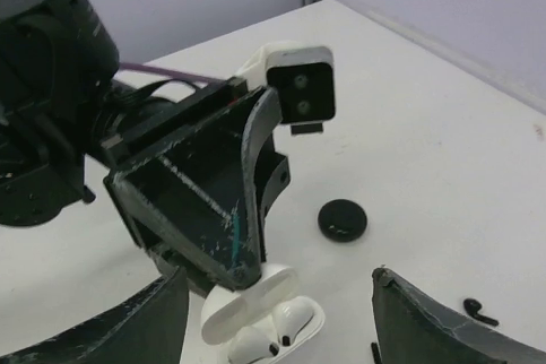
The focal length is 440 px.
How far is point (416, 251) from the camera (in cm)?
42.2
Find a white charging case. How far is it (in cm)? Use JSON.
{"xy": [230, 310], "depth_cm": 17.1}
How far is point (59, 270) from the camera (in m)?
0.421
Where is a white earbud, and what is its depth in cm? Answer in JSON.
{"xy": [252, 346], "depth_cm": 16.9}
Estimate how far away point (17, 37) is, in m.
0.219
